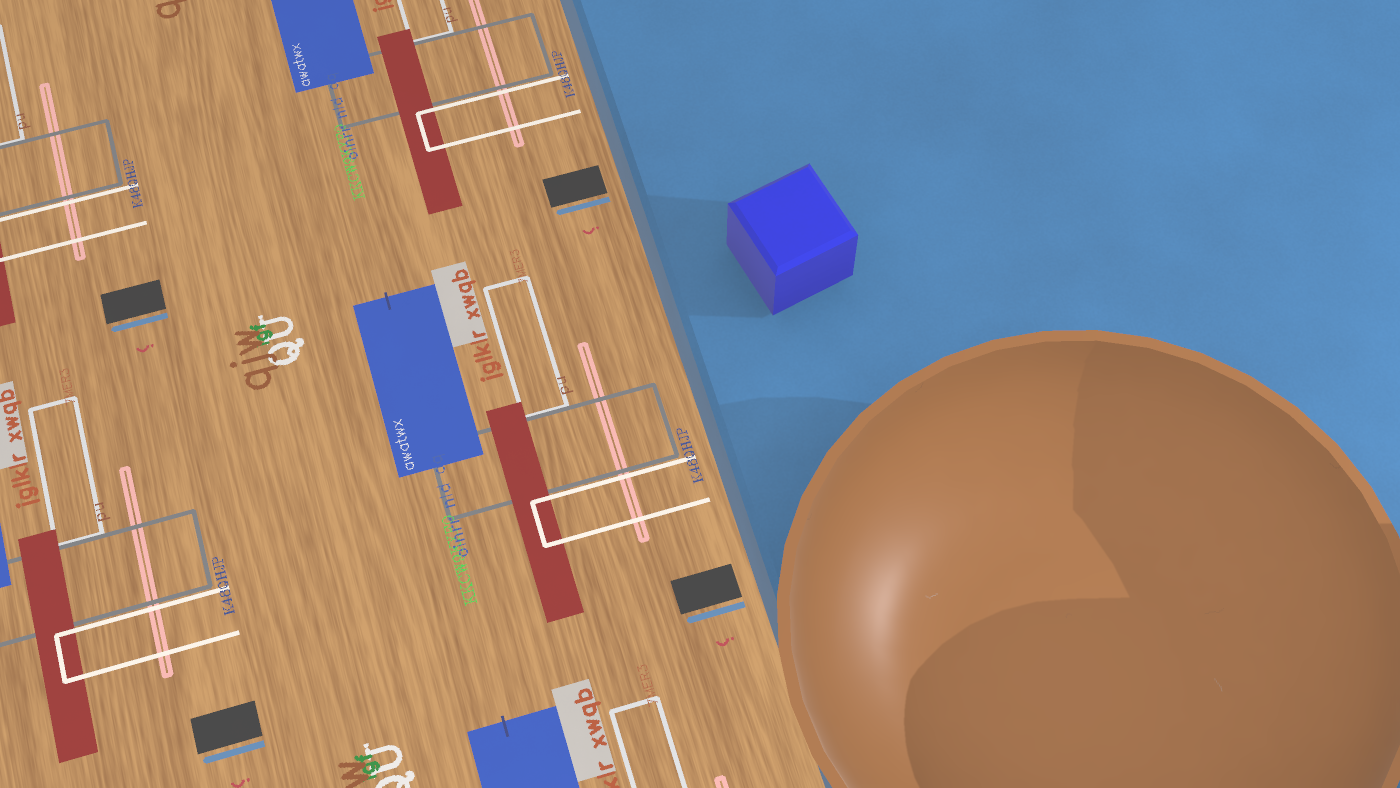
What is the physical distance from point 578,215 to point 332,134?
172mm

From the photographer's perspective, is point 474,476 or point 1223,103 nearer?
point 1223,103

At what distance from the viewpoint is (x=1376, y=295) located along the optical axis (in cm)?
59.1

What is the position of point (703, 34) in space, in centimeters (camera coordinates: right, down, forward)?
(0.1, -10.5, 62.7)

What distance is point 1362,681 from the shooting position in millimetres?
520

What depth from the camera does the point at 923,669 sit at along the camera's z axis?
54.0cm

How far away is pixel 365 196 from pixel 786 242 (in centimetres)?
85.0

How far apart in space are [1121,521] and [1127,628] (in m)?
0.029

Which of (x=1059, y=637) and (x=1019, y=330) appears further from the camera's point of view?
(x=1019, y=330)

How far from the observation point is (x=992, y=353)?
0.540 metres

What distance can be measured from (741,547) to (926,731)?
29.32 inches

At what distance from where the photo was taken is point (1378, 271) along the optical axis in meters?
0.594

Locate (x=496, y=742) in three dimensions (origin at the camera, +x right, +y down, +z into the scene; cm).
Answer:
(-11.6, 19.9, 122.6)

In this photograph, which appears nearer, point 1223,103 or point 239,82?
point 1223,103

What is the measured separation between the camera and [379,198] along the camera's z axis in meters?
1.379

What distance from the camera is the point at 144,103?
4.623ft

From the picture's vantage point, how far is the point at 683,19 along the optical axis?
0.629m

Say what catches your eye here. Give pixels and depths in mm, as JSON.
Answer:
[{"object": "bowl", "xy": [1091, 582], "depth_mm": 551}]
